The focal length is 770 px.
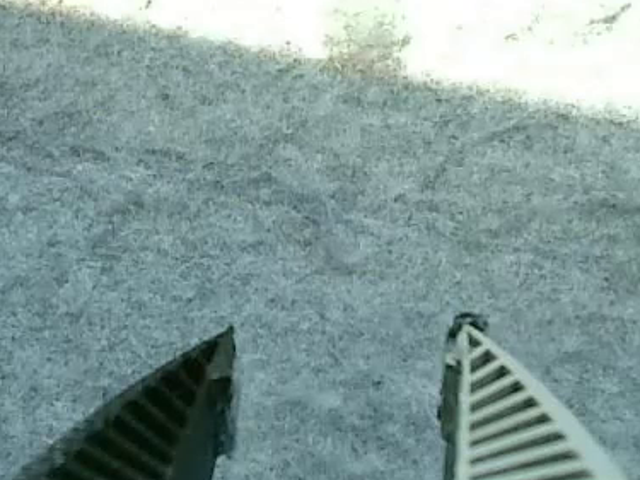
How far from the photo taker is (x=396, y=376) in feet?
0.636

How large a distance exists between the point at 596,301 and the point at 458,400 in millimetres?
100

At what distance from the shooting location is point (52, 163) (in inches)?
8.37

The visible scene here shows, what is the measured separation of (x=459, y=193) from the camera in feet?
0.687

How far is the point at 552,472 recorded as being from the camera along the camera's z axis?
9.7 cm

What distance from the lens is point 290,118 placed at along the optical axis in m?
0.216

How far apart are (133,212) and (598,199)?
4.86 inches

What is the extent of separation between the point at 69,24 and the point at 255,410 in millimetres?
128

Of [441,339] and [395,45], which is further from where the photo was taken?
[395,45]

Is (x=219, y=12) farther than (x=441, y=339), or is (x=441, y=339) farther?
(x=219, y=12)

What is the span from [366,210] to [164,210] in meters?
0.055

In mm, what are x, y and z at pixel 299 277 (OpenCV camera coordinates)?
(-5, 10, 202)

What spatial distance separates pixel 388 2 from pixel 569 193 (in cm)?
7.5

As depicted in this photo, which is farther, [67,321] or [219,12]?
[219,12]

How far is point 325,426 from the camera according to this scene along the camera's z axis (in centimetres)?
19.0

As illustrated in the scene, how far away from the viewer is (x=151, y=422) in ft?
0.354

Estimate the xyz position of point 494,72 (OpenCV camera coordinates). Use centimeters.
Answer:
(4.8, -4.7, 22.1)

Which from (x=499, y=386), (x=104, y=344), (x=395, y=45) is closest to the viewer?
(x=499, y=386)

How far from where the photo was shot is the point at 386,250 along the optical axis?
20.4 cm

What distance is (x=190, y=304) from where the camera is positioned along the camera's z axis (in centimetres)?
20.0

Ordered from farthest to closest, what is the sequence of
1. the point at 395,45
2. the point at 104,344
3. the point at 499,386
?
the point at 395,45
the point at 104,344
the point at 499,386

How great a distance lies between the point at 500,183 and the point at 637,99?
45 millimetres

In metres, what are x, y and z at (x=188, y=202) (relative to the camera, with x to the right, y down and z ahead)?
(-0.036, -0.010, 0.209)
